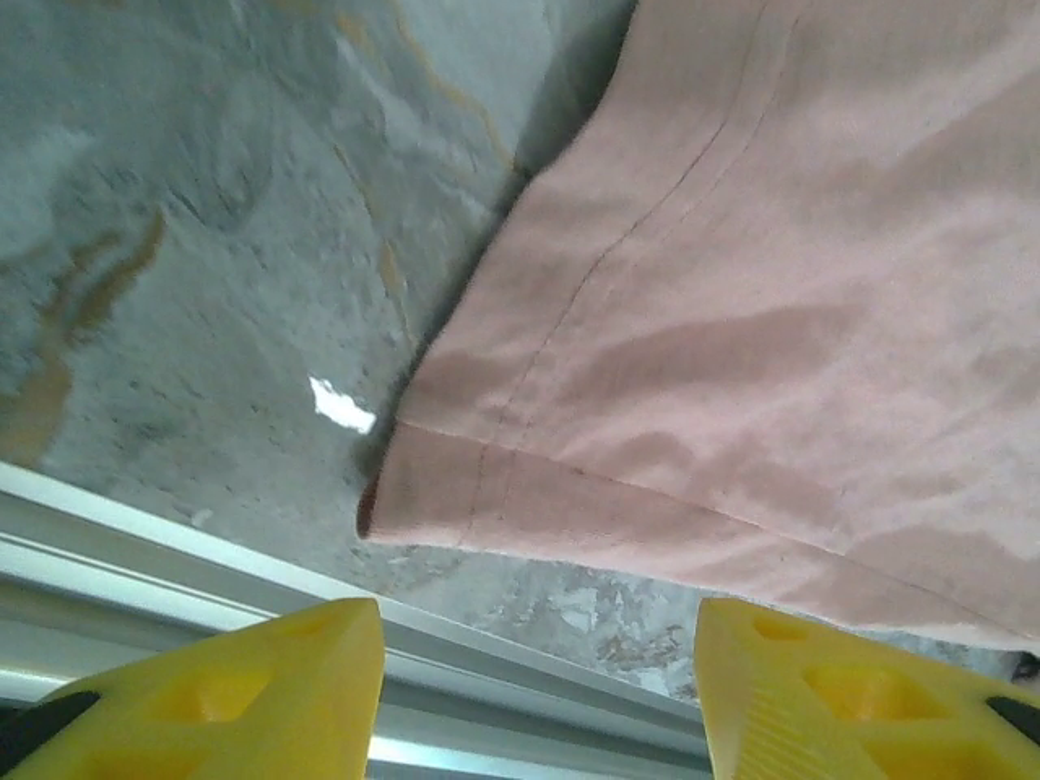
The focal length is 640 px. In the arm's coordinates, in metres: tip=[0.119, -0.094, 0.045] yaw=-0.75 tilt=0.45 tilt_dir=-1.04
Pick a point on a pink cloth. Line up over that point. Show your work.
Pink cloth: at (735, 361)
Spot straight below the gripper: (459, 486)
Offset right in the image ≈ 0.065 m
Offset up in the image ≈ 0.010 m
Image right, in the arm's axes = (cos(yaw), sin(yaw)) = (cos(-0.75), sin(-0.75)) = (0.732, -0.682)
Image up, in the arm's axes = (-sin(yaw), cos(yaw)) = (0.682, 0.732)
Move = offset right * image right + offset up * image up = 0.065 * (0.732, -0.682) + 0.010 * (0.682, 0.732) = (0.054, -0.037) m
Target = tip + move = (0.119, -0.094) + (0.054, -0.037) = (0.173, -0.131) m
Length of the move = sqrt(0.054^2 + (-0.037)^2) = 0.065 m
Lined up before the move (within 0.02 m)? 0.065 >= 0.02, so no
